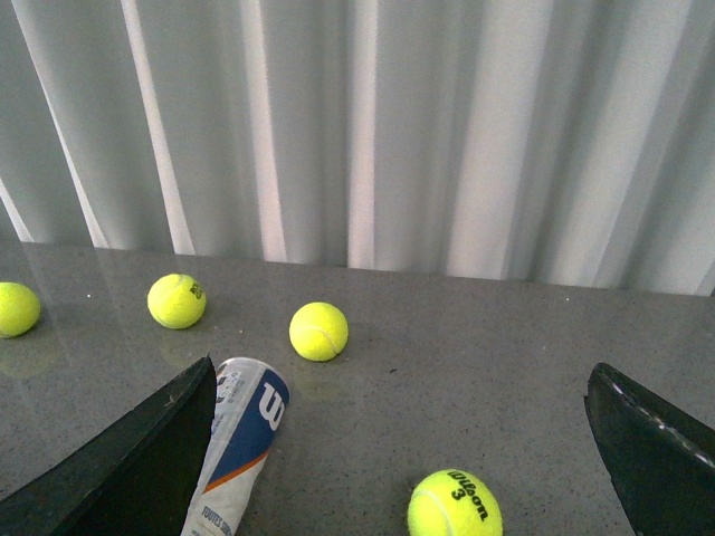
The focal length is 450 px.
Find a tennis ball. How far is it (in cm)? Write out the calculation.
Location: (453, 503)
Edge pixels: (410, 502), (496, 502)
Size in the image = 496 - 410 = 86 px
Actual size ≈ 6.1 cm
Distance from the camera = focal length * actual size / size in the image = 450 * 6.1 / 86 = 31.9 cm
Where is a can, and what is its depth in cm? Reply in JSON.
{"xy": [251, 391], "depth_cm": 38.4}
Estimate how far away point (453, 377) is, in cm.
50.6
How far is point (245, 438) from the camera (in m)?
0.348
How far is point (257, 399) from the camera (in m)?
0.380
